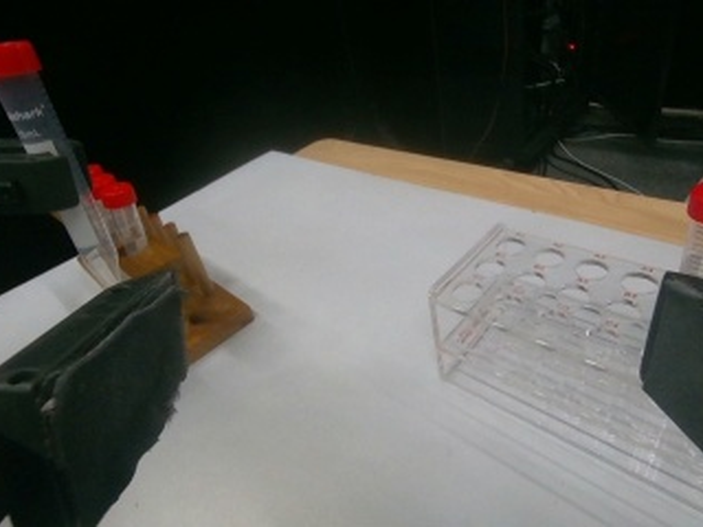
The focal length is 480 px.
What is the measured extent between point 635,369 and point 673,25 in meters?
1.505

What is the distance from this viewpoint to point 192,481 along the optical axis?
0.281 meters

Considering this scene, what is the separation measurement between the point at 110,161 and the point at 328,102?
77.8 centimetres

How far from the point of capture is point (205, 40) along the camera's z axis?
47.66 inches

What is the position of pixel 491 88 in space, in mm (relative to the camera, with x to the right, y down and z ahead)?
(438, -547, 1480)

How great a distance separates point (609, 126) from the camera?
75.53 inches

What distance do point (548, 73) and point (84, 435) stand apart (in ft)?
6.427

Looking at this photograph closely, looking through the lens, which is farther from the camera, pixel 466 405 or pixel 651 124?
pixel 651 124

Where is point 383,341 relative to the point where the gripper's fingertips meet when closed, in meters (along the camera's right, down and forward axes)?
(0.011, 0.049, 0.228)

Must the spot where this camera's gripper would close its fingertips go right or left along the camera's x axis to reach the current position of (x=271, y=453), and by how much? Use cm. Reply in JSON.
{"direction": "left", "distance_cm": 5.9}

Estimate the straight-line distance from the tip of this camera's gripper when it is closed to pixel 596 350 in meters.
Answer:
0.147

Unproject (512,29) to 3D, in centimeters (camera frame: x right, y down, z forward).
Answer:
(47.2, -68.4, 137.5)

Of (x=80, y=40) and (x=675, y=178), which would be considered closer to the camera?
(x=80, y=40)

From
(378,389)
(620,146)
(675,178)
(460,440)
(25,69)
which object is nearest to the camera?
(25,69)

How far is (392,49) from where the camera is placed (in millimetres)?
1524

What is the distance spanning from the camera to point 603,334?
0.220 m

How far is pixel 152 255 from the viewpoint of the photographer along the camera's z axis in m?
0.332

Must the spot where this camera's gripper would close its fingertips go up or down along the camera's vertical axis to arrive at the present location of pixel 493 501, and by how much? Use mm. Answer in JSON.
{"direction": "down", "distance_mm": 113}

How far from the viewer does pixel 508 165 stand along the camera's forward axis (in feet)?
5.436

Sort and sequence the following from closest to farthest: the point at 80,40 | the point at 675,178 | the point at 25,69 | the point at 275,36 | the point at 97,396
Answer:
1. the point at 97,396
2. the point at 25,69
3. the point at 80,40
4. the point at 275,36
5. the point at 675,178

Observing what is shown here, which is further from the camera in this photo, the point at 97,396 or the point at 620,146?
the point at 620,146

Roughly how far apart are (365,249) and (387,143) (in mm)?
1331

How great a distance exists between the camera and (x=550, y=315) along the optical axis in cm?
23.7

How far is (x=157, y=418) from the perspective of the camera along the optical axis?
0.256 feet

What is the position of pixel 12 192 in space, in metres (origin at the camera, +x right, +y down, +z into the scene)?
(-0.137, -0.029, 0.195)

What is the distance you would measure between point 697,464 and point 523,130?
5.158 feet

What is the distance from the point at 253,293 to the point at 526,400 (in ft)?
0.793
